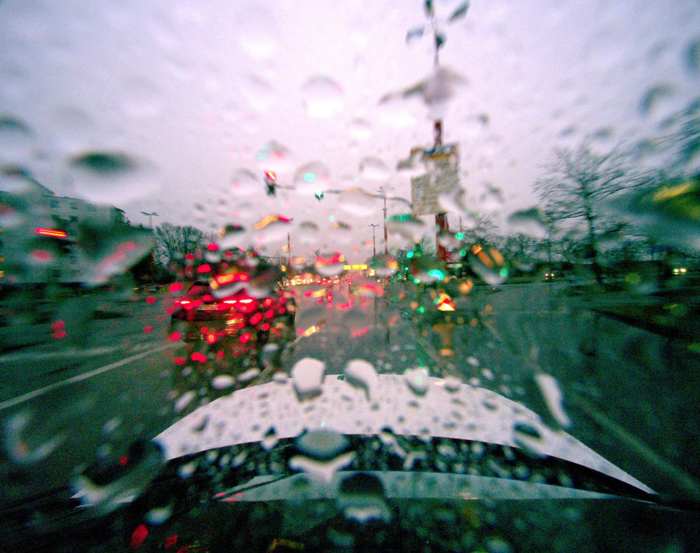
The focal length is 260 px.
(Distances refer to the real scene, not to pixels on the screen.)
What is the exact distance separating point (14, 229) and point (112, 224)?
45.4 feet

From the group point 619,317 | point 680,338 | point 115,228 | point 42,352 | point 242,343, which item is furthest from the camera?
point 115,228

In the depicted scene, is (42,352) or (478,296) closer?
(42,352)

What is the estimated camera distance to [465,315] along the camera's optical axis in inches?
361

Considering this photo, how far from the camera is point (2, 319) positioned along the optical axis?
36.4ft

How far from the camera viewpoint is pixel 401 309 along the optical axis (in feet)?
31.5

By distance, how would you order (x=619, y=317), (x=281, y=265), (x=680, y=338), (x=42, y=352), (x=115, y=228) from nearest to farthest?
(x=42, y=352) → (x=680, y=338) → (x=619, y=317) → (x=281, y=265) → (x=115, y=228)

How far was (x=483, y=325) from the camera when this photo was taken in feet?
29.3

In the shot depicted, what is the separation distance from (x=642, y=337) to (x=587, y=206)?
25.5 metres

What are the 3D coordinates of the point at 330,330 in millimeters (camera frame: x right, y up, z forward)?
(-723, -1602, 7710)

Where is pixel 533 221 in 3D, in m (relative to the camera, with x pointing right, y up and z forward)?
(19.91, 5.89, 29.17)

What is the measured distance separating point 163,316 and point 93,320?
9.58 metres

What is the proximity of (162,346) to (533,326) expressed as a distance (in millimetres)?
9399

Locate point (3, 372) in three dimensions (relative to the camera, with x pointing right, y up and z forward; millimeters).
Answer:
(-6106, -1674, 4558)

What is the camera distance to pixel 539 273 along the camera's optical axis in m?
74.4

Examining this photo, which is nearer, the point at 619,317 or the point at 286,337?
the point at 286,337

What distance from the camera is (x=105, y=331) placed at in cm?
839

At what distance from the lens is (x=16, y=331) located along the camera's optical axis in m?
8.66

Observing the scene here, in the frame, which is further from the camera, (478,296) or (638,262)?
(638,262)

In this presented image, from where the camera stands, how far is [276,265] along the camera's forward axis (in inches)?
1754

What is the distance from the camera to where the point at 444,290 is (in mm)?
9413

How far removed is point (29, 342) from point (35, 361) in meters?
2.80

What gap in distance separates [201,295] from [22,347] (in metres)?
5.25
